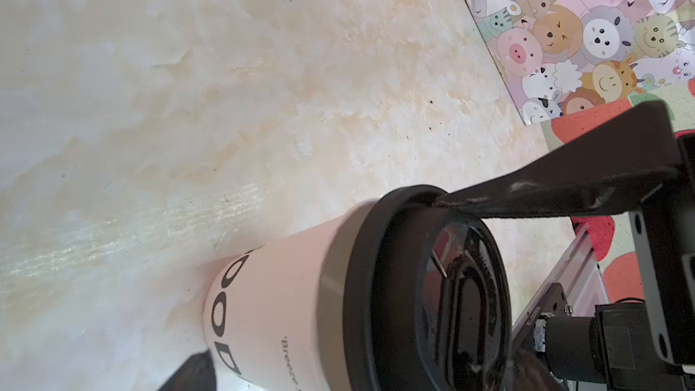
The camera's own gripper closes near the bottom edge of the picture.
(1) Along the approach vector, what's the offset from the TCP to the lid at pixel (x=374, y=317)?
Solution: 0.028 m.
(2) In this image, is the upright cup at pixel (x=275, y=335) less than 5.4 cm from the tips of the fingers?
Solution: No.
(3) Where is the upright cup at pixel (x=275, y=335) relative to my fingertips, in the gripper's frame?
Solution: Left 0.032 m, down 0.046 m and forward 0.047 m.
